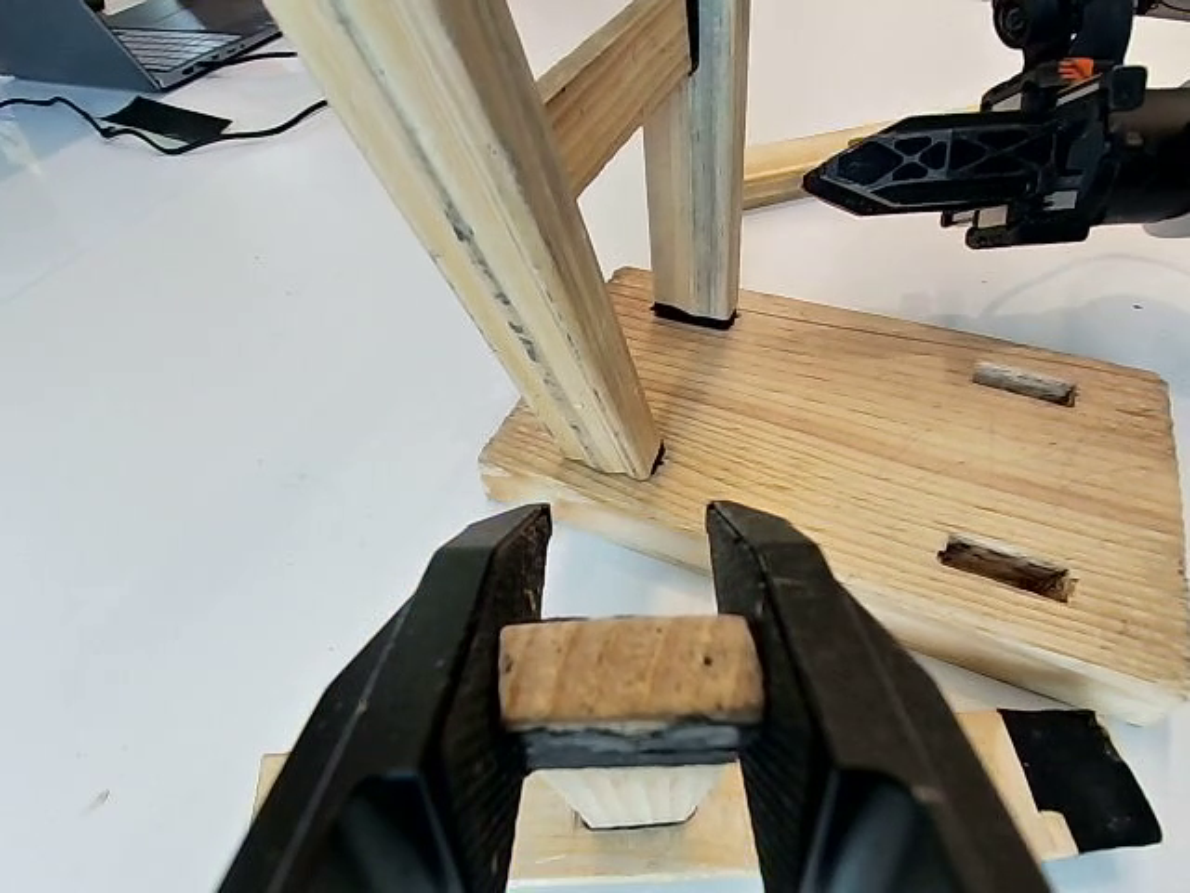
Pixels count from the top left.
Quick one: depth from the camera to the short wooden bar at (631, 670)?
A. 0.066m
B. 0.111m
A.
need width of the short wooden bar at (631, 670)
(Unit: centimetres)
1.8cm
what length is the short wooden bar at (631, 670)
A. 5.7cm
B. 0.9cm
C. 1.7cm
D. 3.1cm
D.
